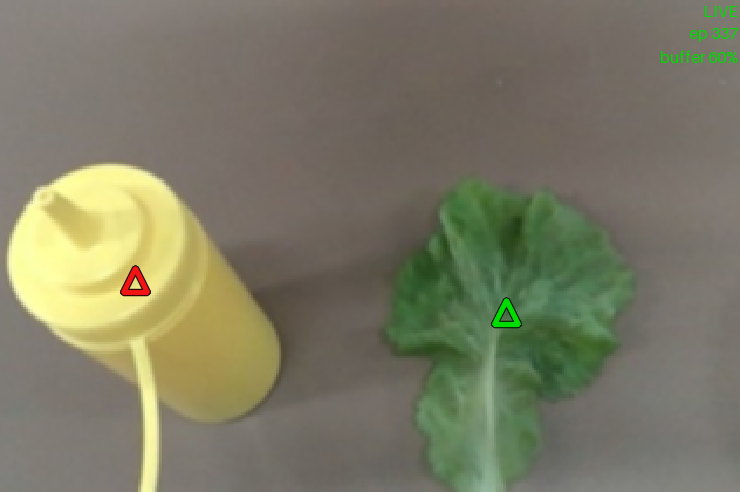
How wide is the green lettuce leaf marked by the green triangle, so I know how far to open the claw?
Around 0.108 metres across.
